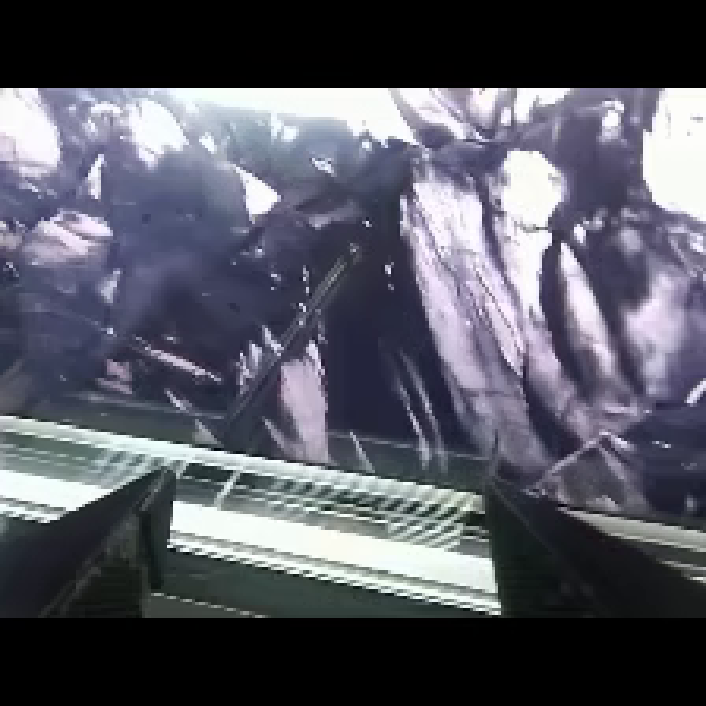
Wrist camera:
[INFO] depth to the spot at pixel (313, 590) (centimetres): 47.6
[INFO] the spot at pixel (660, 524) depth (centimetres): 38.4
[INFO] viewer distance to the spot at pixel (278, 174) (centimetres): 34.3
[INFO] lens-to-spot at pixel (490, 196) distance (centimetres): 32.3
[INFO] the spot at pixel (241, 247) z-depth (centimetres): 36.7
